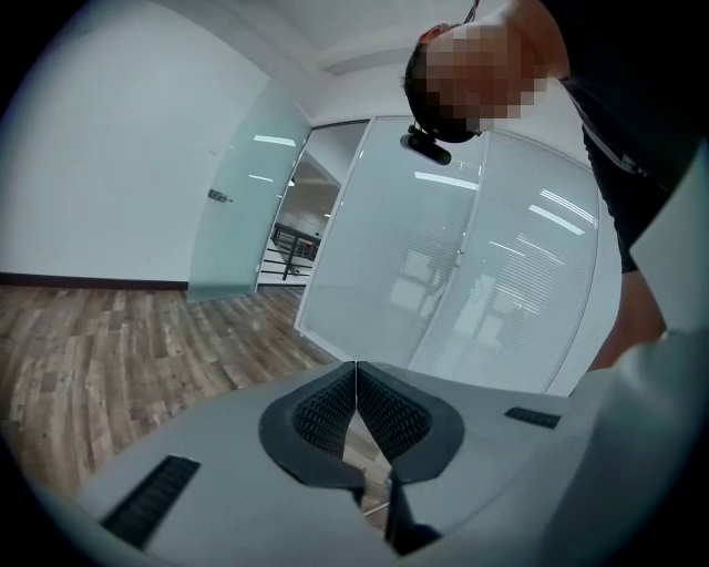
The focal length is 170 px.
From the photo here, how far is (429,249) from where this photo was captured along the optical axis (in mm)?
1108

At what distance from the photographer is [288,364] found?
1.086 metres

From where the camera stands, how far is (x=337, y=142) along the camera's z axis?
179.4 centimetres

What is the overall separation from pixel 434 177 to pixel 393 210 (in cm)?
41.7

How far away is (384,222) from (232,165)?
4.892 feet

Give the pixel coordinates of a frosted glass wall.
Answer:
(489, 267)

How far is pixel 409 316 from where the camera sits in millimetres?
1158

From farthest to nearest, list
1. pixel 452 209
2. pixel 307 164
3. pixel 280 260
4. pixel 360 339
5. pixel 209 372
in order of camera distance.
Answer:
pixel 280 260
pixel 307 164
pixel 360 339
pixel 452 209
pixel 209 372

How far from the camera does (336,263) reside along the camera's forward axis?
4.702 feet

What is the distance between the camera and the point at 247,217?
1557 mm

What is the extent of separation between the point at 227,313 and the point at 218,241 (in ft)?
2.309

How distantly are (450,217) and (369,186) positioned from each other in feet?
2.338

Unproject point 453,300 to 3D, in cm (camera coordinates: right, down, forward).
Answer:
(67.3, 12.6, 103.1)

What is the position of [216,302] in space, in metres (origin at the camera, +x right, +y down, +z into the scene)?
(-1.375, 0.209, 1.398)

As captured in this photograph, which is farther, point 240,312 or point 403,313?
point 240,312

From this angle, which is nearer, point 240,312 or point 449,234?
point 449,234

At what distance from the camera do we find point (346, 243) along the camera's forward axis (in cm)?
139.8

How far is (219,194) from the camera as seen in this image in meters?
1.162
